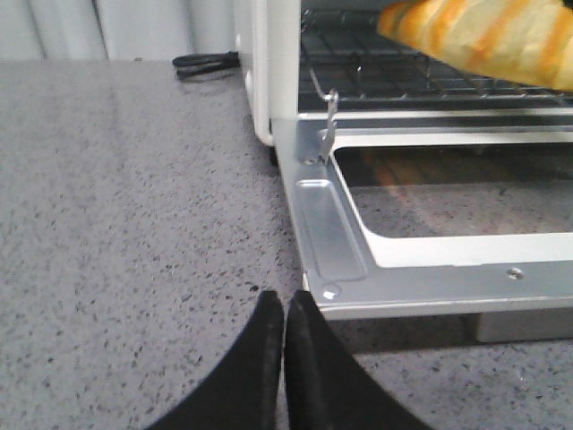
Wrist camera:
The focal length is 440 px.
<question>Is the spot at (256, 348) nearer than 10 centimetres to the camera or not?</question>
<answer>Yes</answer>
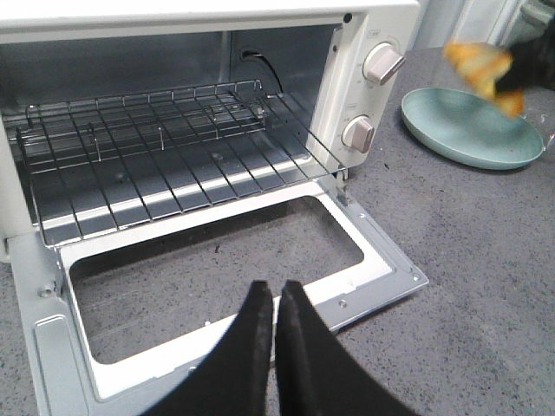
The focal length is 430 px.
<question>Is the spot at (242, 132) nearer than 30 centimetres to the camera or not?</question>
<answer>No</answer>
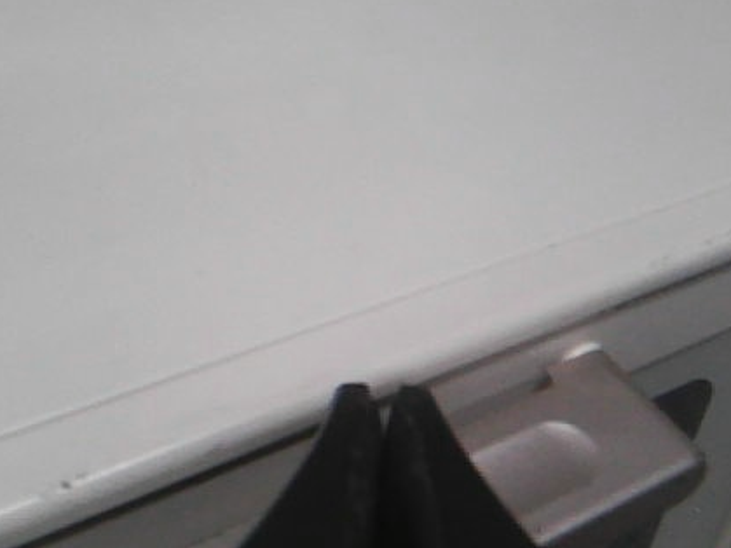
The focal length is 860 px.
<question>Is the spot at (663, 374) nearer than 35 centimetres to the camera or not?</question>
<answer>Yes</answer>
